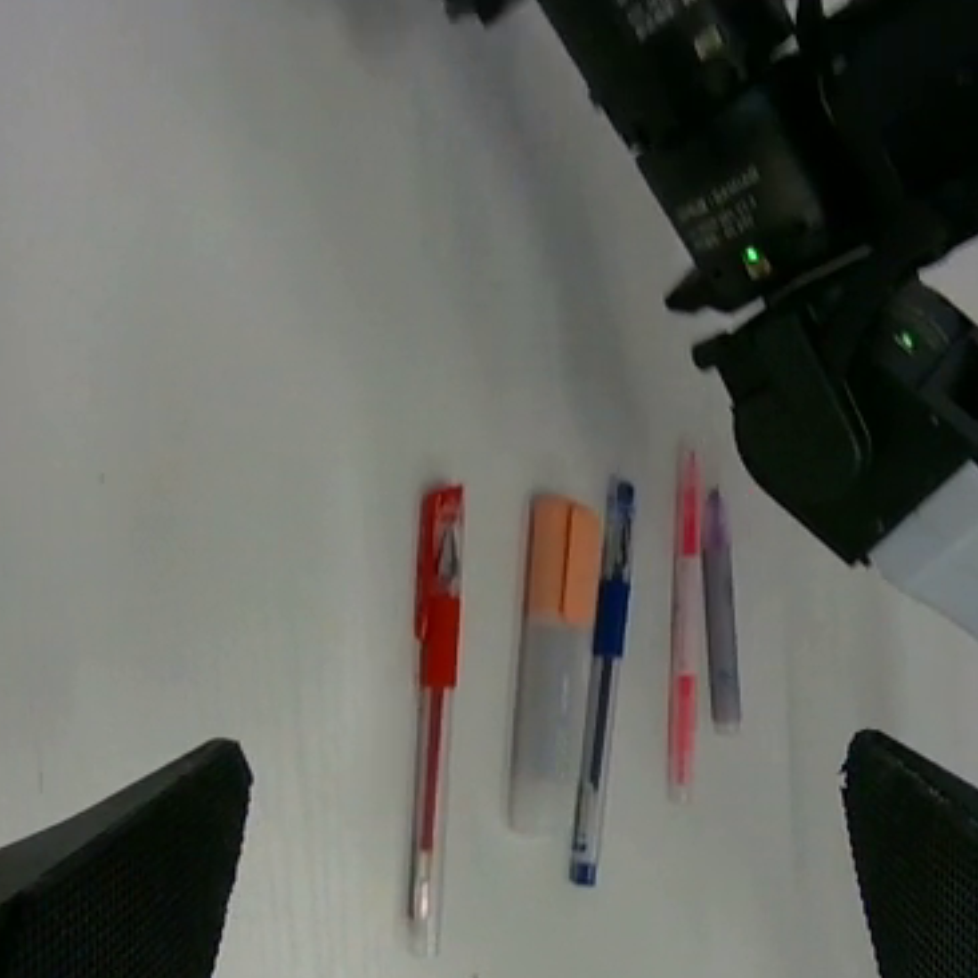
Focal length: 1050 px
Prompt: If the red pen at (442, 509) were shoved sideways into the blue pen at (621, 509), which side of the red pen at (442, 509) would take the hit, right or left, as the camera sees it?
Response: right

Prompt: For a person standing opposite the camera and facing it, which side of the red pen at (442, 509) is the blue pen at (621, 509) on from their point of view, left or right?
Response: left

